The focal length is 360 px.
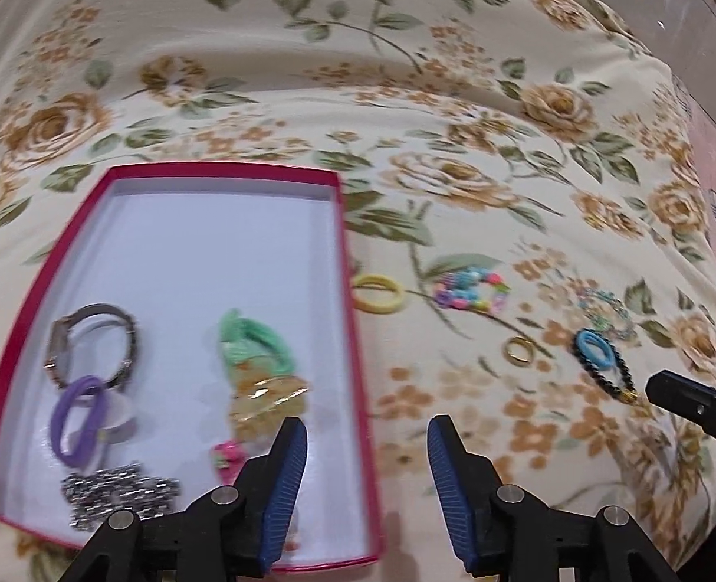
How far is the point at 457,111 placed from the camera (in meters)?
0.54

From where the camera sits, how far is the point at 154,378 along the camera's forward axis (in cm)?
17.7

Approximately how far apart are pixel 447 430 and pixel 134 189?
321 mm

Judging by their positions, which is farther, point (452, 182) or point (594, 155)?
point (594, 155)

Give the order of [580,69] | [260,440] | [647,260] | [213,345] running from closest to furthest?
[260,440] → [213,345] → [647,260] → [580,69]

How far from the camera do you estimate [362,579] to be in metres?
0.12

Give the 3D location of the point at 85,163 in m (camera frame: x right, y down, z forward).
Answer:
(-0.329, -0.166, 0.332)

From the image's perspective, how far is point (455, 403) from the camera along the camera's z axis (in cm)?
19.9

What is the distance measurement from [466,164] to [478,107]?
0.728ft

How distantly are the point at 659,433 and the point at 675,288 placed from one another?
273mm

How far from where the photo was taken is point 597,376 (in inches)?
9.05

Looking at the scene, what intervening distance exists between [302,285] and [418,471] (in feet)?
0.46

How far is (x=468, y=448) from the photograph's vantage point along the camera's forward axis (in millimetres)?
181

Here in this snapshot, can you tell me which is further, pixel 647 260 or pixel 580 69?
pixel 580 69

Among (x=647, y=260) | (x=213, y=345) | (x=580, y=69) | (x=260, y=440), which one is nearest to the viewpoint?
(x=260, y=440)

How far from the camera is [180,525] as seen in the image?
0.209ft

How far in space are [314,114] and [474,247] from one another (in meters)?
0.28

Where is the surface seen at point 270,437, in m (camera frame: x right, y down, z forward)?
(-0.044, 0.072, 0.167)

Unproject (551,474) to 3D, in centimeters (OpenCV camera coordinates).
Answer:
(11.1, 10.1, 16.6)

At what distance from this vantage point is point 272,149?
1.256 feet

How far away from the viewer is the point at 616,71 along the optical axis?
0.54 meters

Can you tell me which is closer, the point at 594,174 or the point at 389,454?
the point at 389,454

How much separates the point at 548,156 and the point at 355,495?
606mm
